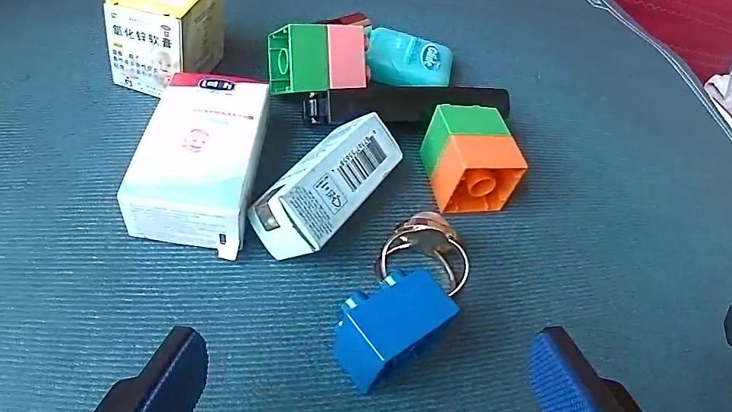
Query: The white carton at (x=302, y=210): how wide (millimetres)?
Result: Roughly 27 mm.
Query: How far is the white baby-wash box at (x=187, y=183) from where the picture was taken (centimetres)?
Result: Roughly 15.6 cm.
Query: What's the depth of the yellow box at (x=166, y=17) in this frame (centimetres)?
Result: Roughly 17.7 cm.
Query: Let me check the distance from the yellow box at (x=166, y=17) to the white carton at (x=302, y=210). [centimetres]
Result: Roughly 10.5 cm.
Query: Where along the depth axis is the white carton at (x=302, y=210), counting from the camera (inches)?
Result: Roughly 6.3 in.
